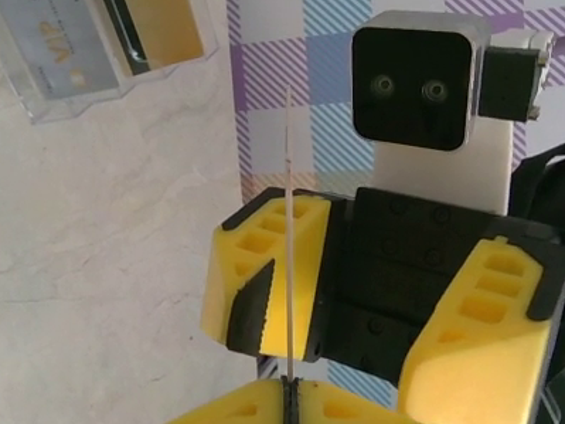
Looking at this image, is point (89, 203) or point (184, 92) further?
point (184, 92)

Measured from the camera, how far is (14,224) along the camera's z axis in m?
0.350

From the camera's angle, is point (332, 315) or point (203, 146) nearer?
point (332, 315)

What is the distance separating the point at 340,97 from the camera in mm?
721

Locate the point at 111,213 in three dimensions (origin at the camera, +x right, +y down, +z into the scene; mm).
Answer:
(-136, 1, 444)

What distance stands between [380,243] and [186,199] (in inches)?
15.18

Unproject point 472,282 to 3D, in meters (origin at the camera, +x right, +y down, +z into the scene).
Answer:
(0.050, 0.019, 0.146)

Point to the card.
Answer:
[290,230]

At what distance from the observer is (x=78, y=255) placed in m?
0.406

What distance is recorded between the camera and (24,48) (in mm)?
345

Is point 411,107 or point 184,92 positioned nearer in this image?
point 411,107

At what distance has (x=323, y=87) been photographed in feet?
2.378

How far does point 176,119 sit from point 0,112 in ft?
0.723

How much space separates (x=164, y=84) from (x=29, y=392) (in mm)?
294

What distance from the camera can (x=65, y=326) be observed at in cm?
39.4

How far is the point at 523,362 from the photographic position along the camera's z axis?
0.420 feet

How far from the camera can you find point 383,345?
0.671 ft

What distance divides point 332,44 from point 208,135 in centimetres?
21.9
